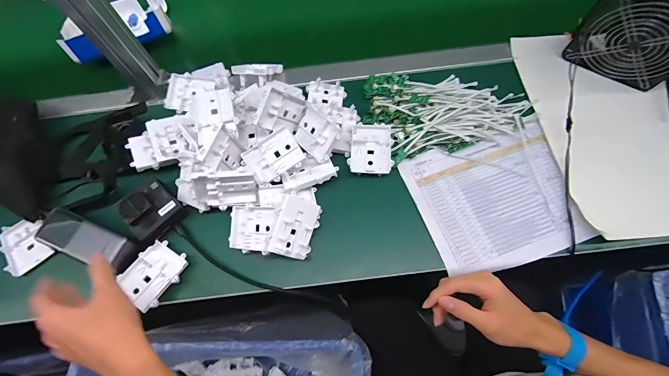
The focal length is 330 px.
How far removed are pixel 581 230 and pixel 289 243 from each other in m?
0.409

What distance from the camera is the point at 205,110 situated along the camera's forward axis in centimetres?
49.5

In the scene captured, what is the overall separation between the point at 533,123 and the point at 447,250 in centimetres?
25.4

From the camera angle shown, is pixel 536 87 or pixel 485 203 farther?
pixel 536 87

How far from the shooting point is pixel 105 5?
0.431 meters

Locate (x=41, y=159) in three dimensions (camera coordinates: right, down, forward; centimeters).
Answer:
(-45.5, -4.4, 50.5)

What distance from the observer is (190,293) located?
0.463m

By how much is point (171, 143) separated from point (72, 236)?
184mm

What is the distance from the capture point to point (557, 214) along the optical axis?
470mm

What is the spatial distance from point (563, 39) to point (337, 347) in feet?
2.210

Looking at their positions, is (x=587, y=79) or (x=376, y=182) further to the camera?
(x=587, y=79)

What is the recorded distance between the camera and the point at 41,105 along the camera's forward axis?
559 millimetres

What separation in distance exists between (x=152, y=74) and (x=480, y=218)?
22.27 inches

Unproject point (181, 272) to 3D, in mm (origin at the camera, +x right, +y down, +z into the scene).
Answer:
(-216, 119, 459)

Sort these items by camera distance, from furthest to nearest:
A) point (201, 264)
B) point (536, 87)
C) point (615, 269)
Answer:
point (615, 269) > point (536, 87) > point (201, 264)

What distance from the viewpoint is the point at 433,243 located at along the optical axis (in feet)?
1.538

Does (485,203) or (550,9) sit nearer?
(485,203)

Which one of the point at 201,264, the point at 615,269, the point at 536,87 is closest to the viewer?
the point at 201,264

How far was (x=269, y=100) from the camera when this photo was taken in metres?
0.474

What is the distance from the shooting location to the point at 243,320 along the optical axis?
0.766 m

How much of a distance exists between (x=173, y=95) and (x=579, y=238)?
0.663 metres

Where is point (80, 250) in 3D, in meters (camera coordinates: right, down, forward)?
(-0.341, 0.085, 0.438)

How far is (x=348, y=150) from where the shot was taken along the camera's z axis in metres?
0.514
